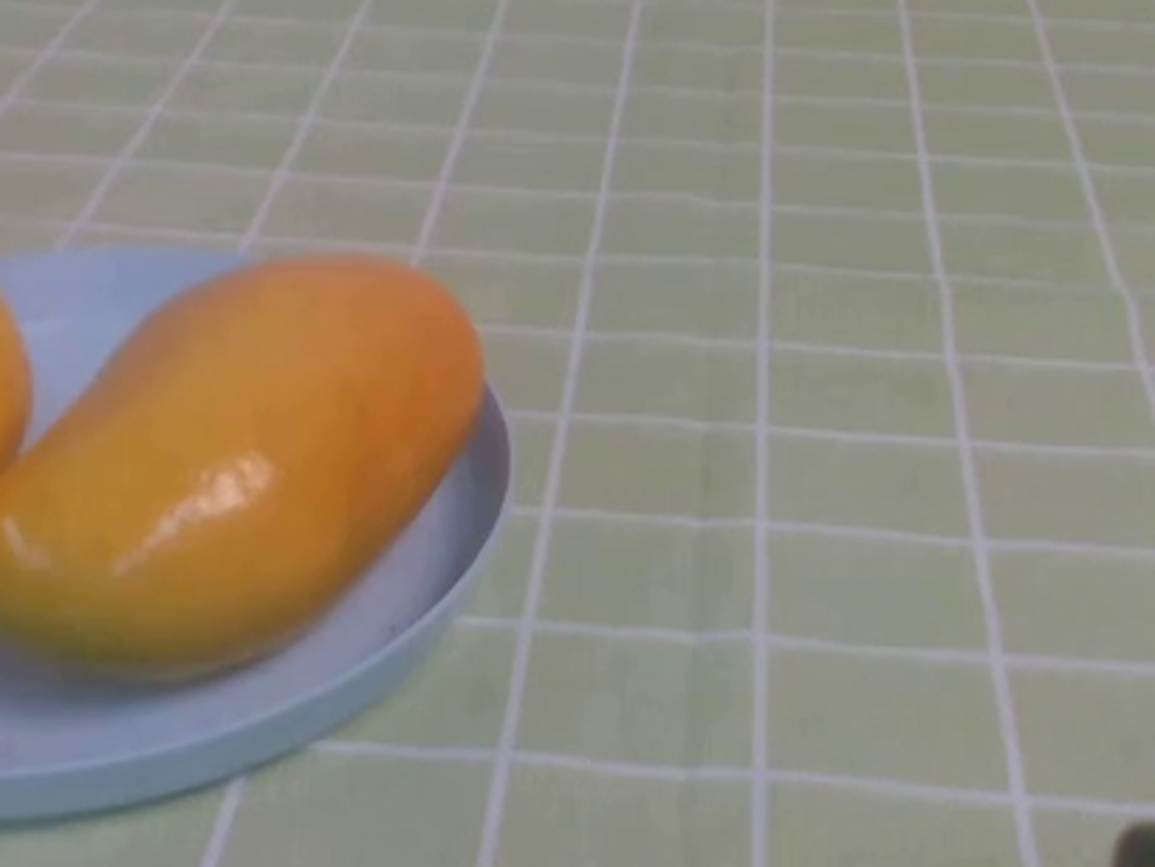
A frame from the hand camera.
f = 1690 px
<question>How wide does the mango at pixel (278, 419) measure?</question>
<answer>approx. 0.062 meters</answer>
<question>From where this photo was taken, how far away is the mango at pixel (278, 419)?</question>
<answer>approx. 0.307 meters</answer>
